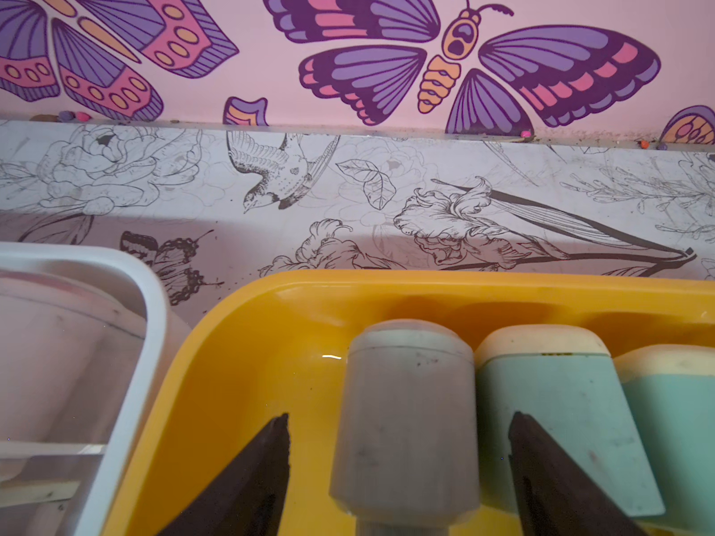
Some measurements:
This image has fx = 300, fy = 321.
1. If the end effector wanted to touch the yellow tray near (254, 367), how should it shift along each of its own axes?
left: 8.2 cm, down: 3.5 cm, forward: 6.2 cm
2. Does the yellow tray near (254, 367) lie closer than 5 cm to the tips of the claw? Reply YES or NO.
NO
